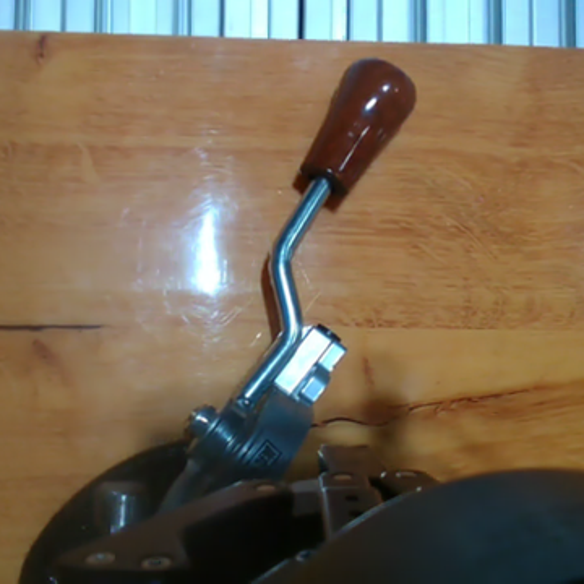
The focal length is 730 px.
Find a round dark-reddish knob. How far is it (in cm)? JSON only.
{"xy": [372, 103], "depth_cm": 38.1}
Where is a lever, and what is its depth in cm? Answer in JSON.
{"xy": [247, 437], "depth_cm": 32.7}
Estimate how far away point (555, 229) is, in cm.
42.6
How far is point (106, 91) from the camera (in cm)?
41.7
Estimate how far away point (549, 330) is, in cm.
42.2
